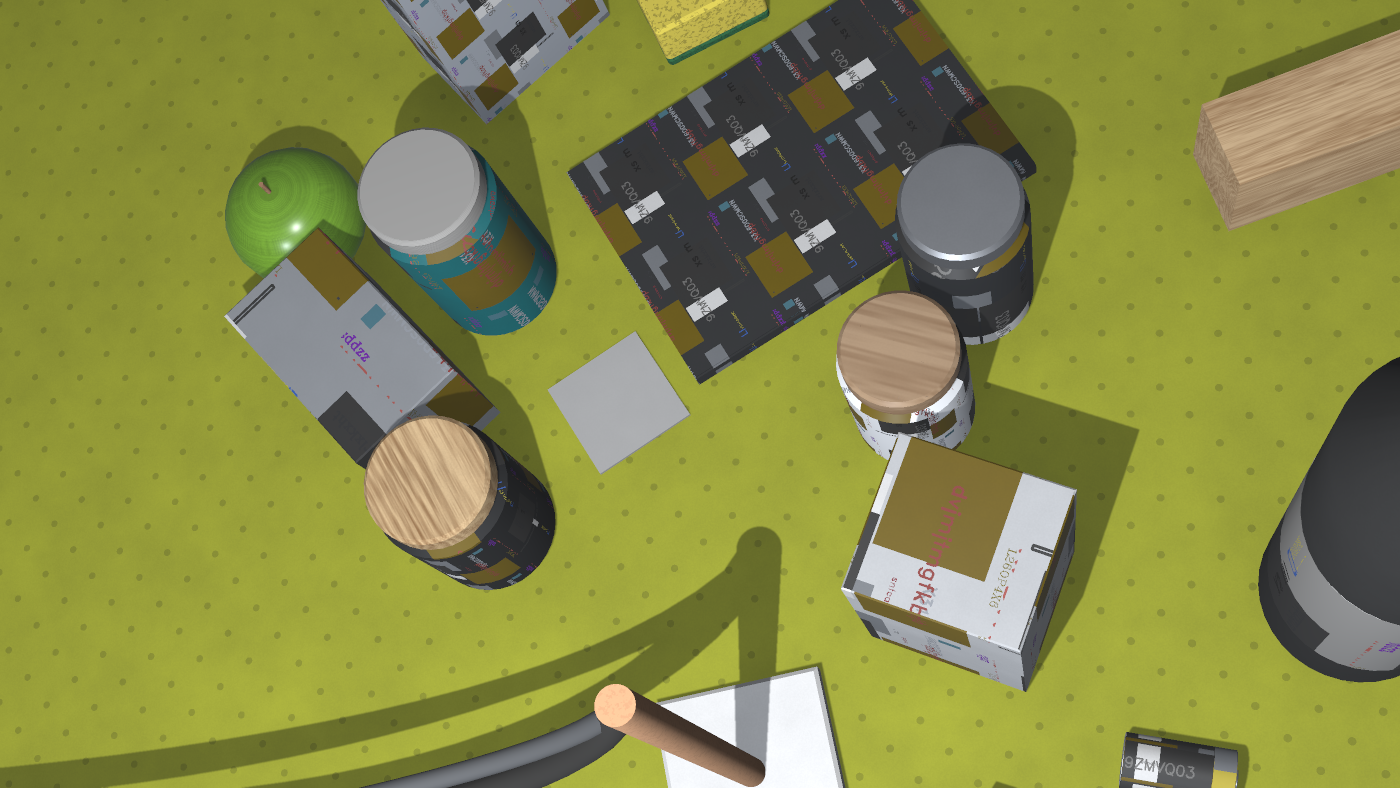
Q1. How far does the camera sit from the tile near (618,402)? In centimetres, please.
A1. 91.2

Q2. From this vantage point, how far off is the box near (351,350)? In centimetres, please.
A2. 86.7

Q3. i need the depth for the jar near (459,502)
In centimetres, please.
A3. 79.9

